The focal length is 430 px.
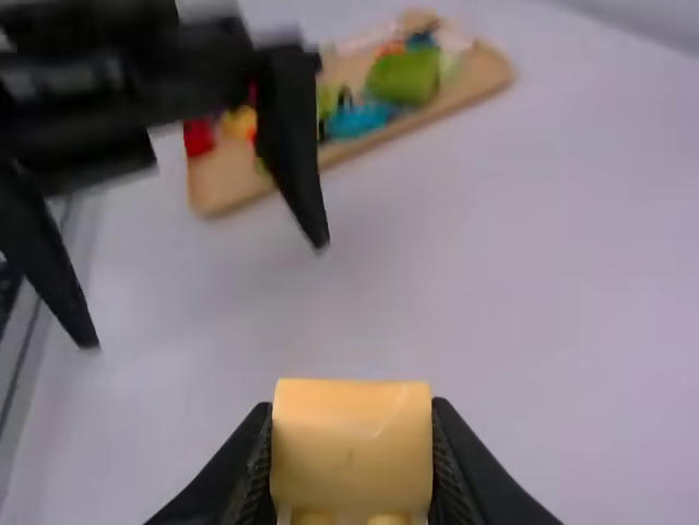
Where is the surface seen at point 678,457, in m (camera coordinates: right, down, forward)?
(0.161, 0.093, 0.208)

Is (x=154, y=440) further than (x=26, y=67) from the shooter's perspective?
Yes

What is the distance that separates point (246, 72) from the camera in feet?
0.574

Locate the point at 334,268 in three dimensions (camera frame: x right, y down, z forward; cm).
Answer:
(-1.3, 0.1, 35.2)

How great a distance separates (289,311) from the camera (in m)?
0.337

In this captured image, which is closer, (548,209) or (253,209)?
(548,209)

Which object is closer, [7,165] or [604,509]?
[7,165]

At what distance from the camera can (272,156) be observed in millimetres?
204

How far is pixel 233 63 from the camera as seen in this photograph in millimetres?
170

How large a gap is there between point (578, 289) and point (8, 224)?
0.297 meters

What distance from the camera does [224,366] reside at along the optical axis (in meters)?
0.321

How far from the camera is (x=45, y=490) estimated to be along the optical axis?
0.297 meters

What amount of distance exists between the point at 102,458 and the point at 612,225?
1.306 ft

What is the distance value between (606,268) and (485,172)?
0.441 feet

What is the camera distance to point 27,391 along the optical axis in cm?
35.9

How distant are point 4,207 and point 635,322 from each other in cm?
31.0

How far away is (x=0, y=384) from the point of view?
350mm

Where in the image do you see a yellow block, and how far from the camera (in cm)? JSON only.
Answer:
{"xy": [352, 446], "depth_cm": 8.4}
